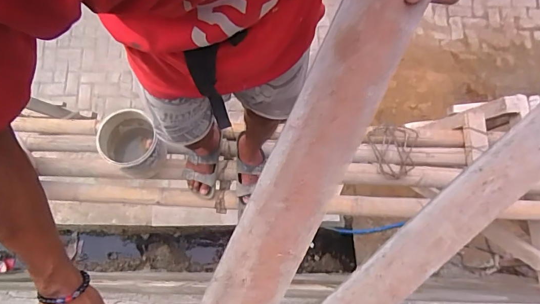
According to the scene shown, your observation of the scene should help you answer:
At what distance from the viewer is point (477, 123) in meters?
1.360

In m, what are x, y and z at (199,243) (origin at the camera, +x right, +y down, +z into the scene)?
(-0.516, 0.665, 2.876)

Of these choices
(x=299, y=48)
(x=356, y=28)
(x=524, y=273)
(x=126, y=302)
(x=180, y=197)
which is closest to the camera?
(x=356, y=28)

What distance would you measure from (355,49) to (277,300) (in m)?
0.331

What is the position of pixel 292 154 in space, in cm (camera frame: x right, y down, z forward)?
(2.7, 0.3, 49.8)

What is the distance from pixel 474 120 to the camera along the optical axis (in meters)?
1.364

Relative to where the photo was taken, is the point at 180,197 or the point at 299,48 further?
the point at 180,197

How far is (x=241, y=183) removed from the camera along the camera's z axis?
1293mm

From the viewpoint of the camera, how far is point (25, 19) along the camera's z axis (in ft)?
0.839

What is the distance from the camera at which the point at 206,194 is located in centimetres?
129.7

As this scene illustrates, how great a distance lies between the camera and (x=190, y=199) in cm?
129.1

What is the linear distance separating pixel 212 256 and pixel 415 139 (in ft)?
6.206

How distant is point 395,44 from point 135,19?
0.308 meters

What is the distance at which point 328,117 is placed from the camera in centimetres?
50.2

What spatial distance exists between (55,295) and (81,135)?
36.87 inches

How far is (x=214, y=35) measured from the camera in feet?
1.391

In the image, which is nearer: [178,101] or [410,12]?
[410,12]

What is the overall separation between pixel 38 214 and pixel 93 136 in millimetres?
975

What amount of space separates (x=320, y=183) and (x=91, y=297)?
33.5 centimetres

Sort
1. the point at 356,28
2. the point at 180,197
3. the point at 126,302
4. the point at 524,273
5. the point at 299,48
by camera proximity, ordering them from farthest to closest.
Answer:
the point at 524,273 > the point at 180,197 > the point at 126,302 > the point at 299,48 > the point at 356,28

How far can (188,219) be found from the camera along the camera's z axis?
2.539 metres

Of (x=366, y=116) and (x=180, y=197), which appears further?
(x=180, y=197)

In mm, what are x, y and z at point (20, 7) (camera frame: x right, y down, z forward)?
(-157, -91, 241)
